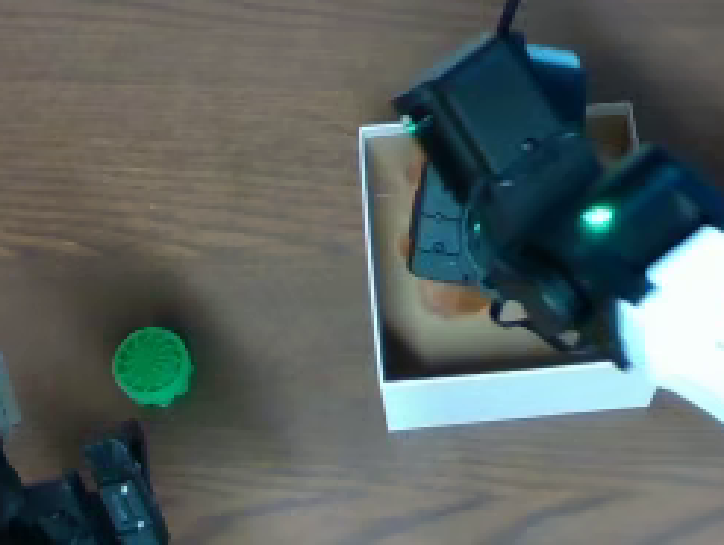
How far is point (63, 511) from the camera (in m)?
0.621
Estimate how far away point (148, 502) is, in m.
0.645
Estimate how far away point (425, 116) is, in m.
0.604
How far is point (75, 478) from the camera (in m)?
0.618
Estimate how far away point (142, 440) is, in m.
0.704
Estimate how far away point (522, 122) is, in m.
0.588
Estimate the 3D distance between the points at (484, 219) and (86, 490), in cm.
23.1
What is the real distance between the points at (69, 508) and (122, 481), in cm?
3.2
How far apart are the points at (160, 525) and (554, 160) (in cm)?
25.9
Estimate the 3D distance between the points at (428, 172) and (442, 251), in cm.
4.3
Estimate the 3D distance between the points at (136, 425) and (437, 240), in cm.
18.5
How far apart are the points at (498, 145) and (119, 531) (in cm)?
26.1
